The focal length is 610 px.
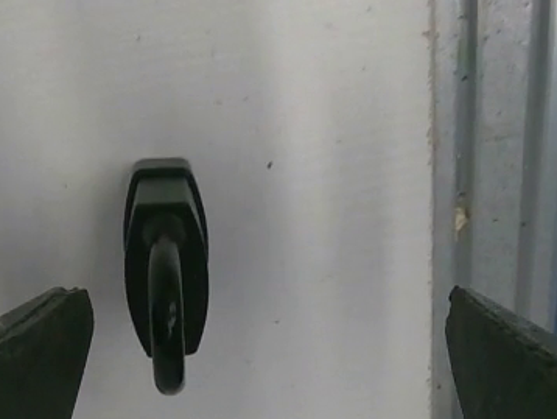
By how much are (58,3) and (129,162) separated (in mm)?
57

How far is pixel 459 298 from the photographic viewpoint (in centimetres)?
13.9

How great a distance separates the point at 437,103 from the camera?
23.5 centimetres

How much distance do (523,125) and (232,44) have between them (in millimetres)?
121

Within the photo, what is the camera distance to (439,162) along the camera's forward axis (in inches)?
9.60

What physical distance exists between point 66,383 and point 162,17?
127mm

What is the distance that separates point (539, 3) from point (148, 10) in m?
0.144

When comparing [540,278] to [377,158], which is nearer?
[377,158]

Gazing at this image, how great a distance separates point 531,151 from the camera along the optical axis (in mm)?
251

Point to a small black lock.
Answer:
(165, 276)

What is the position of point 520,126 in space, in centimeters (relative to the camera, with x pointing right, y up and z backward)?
(9.7, 3.3, -24.7)

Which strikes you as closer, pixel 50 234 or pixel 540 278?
pixel 50 234

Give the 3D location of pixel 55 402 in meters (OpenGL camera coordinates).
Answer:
(-0.046, -0.040, -0.124)

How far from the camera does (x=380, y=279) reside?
25.5cm

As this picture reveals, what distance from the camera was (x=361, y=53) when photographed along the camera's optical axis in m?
0.222

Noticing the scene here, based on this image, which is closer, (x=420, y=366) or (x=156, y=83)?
(x=156, y=83)

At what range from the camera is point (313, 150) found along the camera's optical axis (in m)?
0.231

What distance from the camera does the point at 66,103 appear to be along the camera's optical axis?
0.208 m
